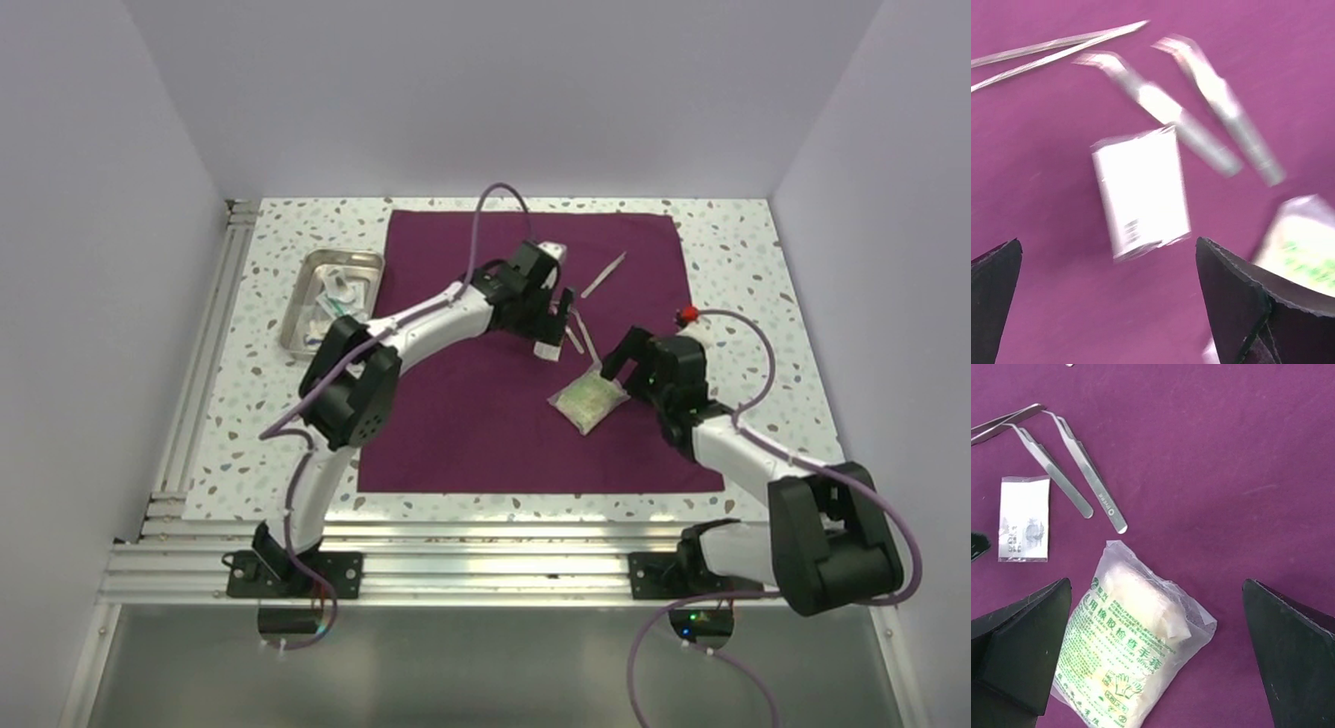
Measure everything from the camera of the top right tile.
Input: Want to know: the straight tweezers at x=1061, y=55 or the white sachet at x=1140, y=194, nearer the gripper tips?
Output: Of the white sachet at x=1140, y=194 and the straight tweezers at x=1061, y=55, the fingertips are closer to the white sachet.
